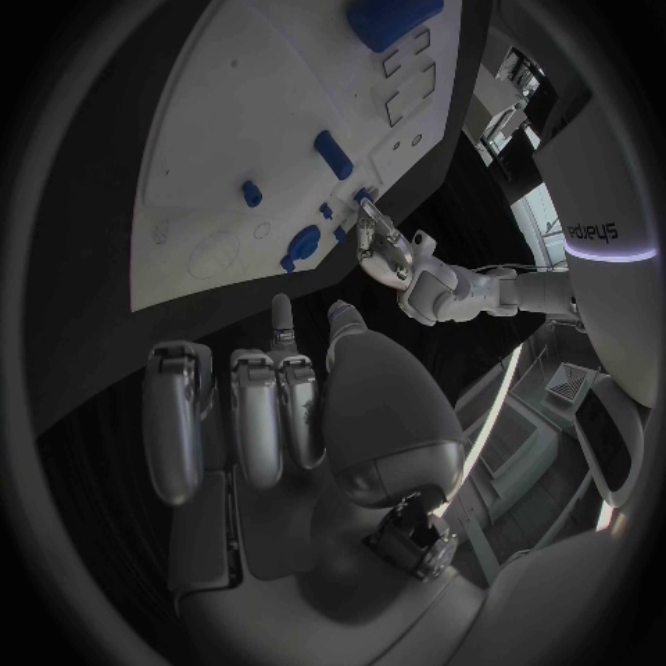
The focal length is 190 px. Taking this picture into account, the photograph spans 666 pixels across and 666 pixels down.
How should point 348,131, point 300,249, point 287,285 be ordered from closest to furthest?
point 348,131, point 300,249, point 287,285

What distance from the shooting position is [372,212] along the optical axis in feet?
0.85

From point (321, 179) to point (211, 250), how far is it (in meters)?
0.14

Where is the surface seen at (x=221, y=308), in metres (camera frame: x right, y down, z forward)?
(-0.183, -0.033, 0.287)

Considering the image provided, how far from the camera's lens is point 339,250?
1.568 ft

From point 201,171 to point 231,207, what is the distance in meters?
0.04

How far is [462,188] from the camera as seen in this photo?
109.9 cm

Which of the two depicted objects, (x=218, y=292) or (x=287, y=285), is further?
(x=287, y=285)

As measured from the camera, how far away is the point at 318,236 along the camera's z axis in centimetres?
29.2

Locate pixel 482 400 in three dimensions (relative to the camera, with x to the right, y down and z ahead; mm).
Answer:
(2258, 796, 2102)

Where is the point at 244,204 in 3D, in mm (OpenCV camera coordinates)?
(-71, -88, 136)

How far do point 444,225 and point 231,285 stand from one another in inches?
65.33

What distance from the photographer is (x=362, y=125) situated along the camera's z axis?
0.499ft

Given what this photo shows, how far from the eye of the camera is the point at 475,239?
120.7 centimetres

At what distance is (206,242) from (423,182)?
55.9cm

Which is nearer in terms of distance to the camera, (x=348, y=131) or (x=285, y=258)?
(x=348, y=131)

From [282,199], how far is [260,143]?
6.5 cm

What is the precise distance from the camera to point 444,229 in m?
1.30

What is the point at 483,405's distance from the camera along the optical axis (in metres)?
2.02

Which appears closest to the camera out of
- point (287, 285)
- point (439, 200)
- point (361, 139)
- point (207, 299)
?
point (361, 139)

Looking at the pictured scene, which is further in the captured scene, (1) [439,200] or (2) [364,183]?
(1) [439,200]

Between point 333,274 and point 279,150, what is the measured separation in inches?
21.56

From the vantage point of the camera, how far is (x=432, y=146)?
0.26m
